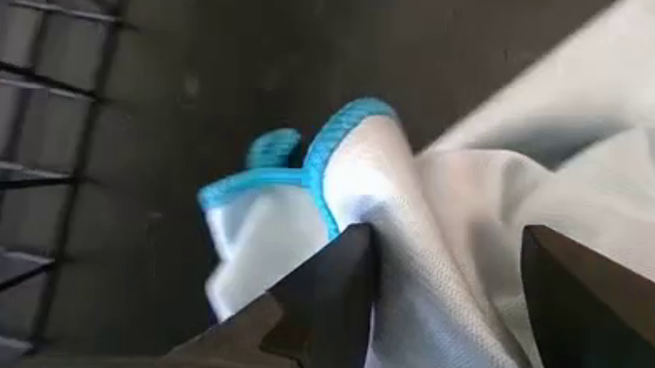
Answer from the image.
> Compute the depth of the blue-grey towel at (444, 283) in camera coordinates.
105 millimetres.
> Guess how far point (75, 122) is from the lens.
199 millimetres.
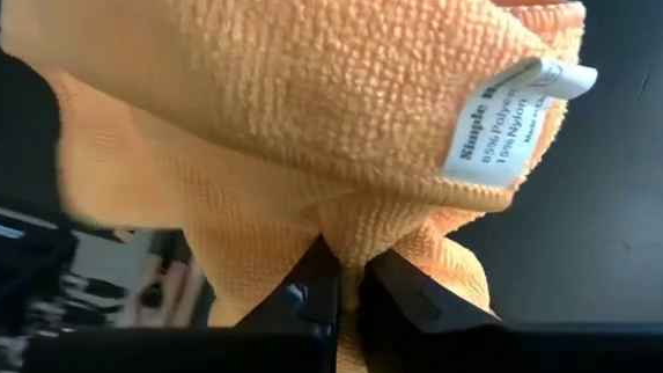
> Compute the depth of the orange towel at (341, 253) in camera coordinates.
86 millimetres.
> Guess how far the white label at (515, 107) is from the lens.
78 millimetres.
